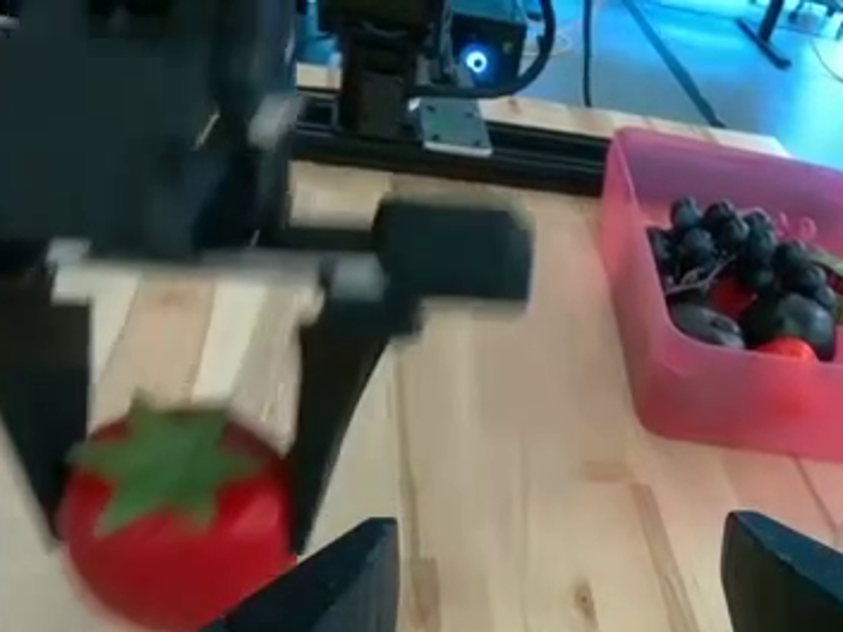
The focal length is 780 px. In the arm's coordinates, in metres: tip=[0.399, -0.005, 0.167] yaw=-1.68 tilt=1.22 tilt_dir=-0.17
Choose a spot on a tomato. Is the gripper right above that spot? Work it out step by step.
Tomato: pixel (178, 518)
Going straight down, the gripper lands: below the picture
Error right in the picture ~ -0.082 m
Error up in the picture ~ 0.062 m
Picture right, in the arm's axes = (cos(yaw), sin(yaw)) = (cos(-1.68), sin(-1.68)) = (-0.109, -0.994)
Picture up, in the arm's axes = (-sin(yaw), cos(yaw)) = (0.994, -0.109)
Move = error right * picture right + error up * picture up = -0.082 * (-0.109, -0.994) + 0.062 * (0.994, -0.109) = (0.071, 0.075) m
Target = tip + move = (0.399, -0.005) + (0.071, 0.075) = (0.470, 0.070) m
Distance to move = sqrt(0.071**2 + 0.075**2) = 0.103 m
Lined up (within 0.02 m)? 0.103 >= 0.02, so no
